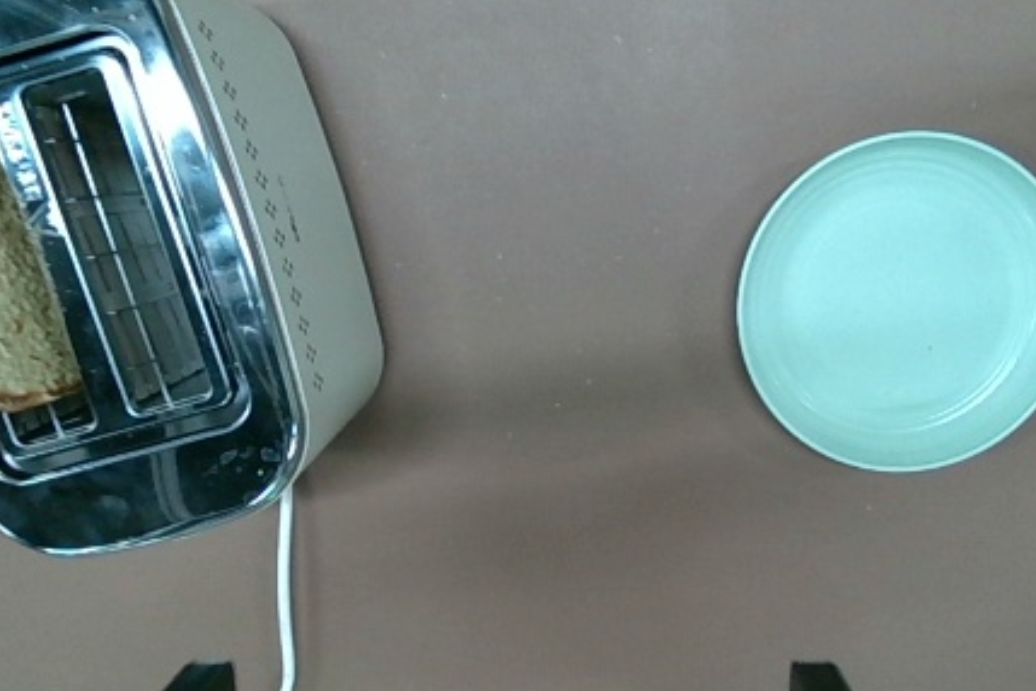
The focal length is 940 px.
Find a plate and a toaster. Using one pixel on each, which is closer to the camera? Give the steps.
Plate: pixel (914, 279), depth ≈ 55.6 cm
Toaster: pixel (141, 100), depth ≈ 36.7 cm
Depths: 36.7 < 55.6
Answer: toaster
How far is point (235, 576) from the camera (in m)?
0.596
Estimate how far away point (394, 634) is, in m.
0.602
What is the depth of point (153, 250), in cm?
41.2
